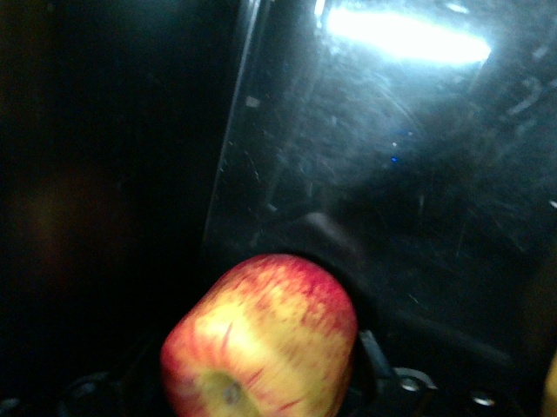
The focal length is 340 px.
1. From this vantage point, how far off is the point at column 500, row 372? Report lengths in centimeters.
Close to 14.6 centimeters.
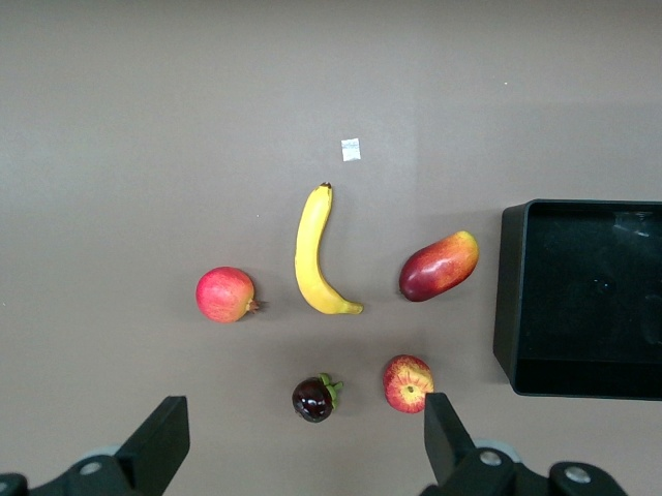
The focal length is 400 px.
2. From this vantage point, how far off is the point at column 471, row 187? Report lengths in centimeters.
Close to 56.2 centimeters.
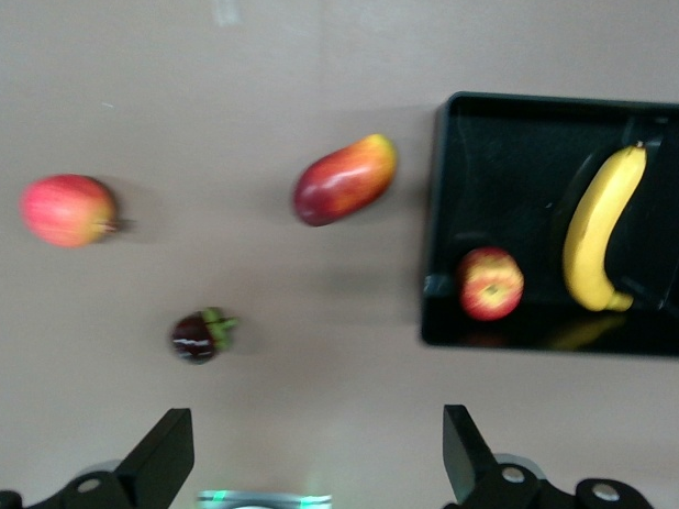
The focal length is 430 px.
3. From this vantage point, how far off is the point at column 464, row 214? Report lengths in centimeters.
Close to 47.9 centimeters.
